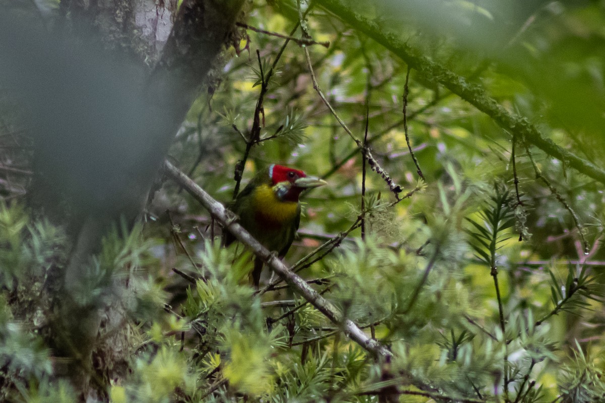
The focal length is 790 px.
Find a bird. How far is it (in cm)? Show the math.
Position in the image: (271, 209)
Endpoints: (254, 285), (288, 167)
Apparent size = sqrt((288 - 254)^2 + (285 - 167)^2) = 123 px
Actual size: about 15.2 cm
Depth = focal length * actual size / apparent size = 790 * 15.2 / 123 = 97.6 cm
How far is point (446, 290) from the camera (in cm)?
52.5
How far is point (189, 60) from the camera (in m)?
0.586
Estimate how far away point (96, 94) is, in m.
0.574
